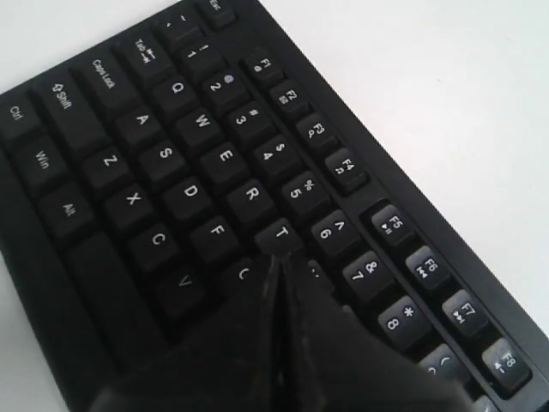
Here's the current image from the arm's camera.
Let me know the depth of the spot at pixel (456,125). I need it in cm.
20.1 centimetres
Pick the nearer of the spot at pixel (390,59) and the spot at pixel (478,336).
the spot at pixel (478,336)
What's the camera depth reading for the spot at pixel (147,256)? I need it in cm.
15.0 centimetres
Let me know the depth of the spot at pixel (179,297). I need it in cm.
14.5 centimetres
